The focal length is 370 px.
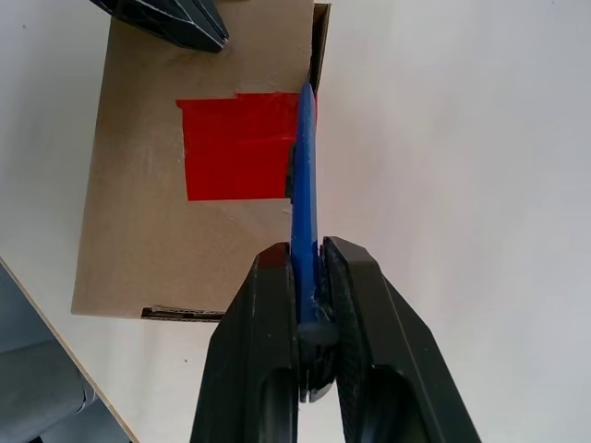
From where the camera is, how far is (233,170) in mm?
136

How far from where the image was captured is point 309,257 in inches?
3.28

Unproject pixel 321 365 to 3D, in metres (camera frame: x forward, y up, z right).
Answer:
(0.068, -0.028, 0.006)

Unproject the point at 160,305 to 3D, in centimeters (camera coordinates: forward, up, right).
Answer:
(12.7, -3.0, -4.6)

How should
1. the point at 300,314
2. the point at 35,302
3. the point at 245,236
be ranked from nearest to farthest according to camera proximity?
the point at 300,314 < the point at 245,236 < the point at 35,302

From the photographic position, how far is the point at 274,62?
0.470ft

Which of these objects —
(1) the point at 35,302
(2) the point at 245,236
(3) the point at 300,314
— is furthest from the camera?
(1) the point at 35,302

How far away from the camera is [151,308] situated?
0.127 metres

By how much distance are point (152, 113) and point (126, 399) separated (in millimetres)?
160

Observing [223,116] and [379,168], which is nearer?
[223,116]

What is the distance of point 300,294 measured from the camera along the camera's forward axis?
0.253 feet

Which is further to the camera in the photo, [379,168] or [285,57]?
[379,168]

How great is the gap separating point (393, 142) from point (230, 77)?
11.8 cm

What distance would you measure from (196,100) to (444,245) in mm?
164

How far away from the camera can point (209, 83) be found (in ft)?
0.463

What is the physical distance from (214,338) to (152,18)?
11.5 cm

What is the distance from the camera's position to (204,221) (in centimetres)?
13.2

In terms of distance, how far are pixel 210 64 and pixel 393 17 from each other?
0.144 metres

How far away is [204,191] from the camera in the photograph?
0.440 feet

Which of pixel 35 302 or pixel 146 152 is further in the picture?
pixel 35 302

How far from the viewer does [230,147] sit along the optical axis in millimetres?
138

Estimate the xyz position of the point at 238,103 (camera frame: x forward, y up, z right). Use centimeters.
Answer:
(14.1, 4.4, -2.0)

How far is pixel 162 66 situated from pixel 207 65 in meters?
0.017
